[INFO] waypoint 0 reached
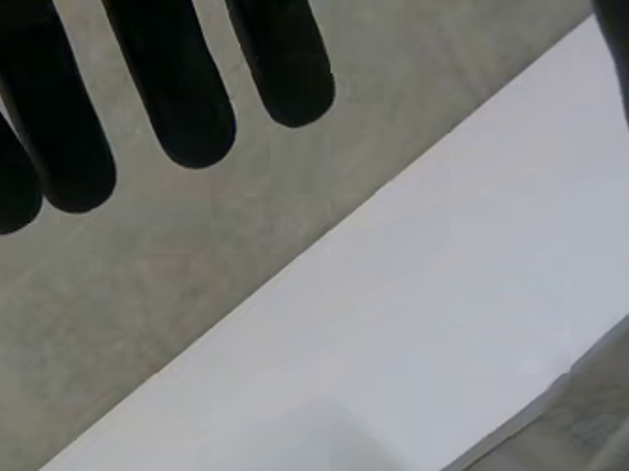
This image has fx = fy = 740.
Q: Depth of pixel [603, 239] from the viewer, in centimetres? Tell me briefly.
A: Close to 37.8 centimetres.
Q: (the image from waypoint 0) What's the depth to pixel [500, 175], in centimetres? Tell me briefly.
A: The depth is 49.2 centimetres.
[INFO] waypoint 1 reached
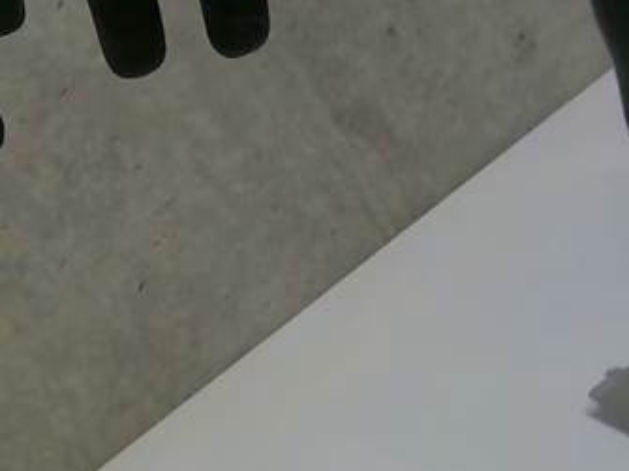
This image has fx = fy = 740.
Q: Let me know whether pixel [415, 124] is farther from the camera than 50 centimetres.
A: Yes.
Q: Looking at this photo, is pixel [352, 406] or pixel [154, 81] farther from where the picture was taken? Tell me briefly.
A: That's pixel [154, 81].
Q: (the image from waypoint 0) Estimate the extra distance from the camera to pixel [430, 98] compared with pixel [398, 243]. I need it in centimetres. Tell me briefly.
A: Something like 9.5 centimetres.
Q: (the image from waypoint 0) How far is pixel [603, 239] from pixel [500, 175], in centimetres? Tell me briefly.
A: About 12.3 centimetres apart.
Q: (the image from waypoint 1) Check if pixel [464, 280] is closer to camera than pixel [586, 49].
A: Yes.
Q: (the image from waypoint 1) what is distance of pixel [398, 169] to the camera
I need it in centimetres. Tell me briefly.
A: About 67.4 centimetres from the camera.
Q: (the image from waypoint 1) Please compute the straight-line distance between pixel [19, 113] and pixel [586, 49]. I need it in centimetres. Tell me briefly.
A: That's roughly 53.5 centimetres.
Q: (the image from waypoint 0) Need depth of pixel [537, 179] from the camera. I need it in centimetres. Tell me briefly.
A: Close to 46.1 centimetres.
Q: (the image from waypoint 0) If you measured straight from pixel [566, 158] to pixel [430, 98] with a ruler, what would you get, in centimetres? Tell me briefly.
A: That's roughly 15.3 centimetres.
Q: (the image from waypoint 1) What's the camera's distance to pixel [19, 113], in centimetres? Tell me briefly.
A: That's 53.7 centimetres.
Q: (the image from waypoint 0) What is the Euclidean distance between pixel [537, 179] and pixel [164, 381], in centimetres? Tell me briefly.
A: That's roughly 28.5 centimetres.
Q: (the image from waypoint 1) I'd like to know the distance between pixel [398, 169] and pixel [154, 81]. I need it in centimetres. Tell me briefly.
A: Estimated: 23.2 centimetres.
